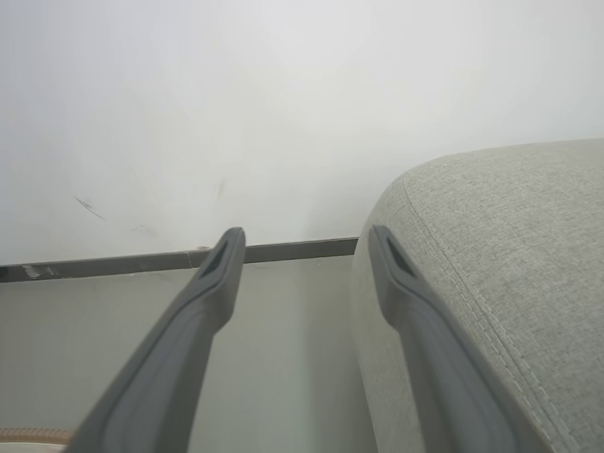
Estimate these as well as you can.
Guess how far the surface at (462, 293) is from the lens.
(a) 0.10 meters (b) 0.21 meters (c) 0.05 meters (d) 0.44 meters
(b)
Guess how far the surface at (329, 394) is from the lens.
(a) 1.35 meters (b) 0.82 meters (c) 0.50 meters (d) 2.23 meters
(c)
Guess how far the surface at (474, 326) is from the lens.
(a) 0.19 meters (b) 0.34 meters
(a)
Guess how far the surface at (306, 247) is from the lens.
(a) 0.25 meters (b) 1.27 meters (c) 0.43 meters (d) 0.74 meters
(d)
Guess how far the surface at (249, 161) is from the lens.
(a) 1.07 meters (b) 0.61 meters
(b)
